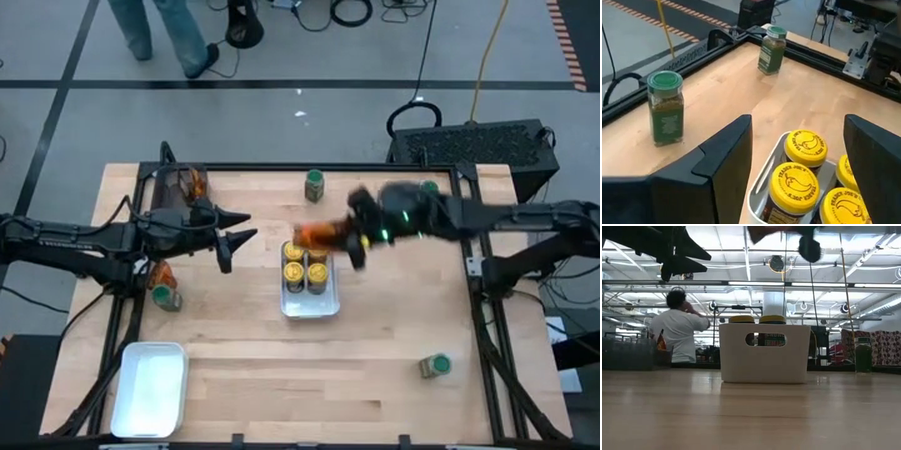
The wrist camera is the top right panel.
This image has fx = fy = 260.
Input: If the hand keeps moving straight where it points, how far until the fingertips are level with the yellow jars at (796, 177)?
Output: That'd be 104mm.
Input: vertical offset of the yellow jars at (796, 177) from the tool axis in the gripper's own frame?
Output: Shift 113mm down to line up.
